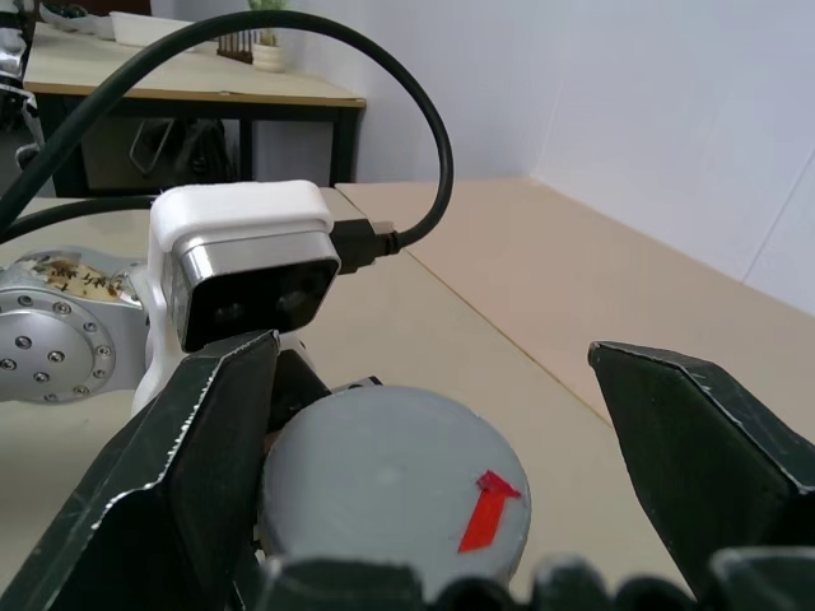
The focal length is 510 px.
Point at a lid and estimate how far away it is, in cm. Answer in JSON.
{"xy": [396, 489], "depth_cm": 8.1}
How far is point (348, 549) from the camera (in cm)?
7.2
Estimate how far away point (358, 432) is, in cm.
9.1
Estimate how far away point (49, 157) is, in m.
0.135
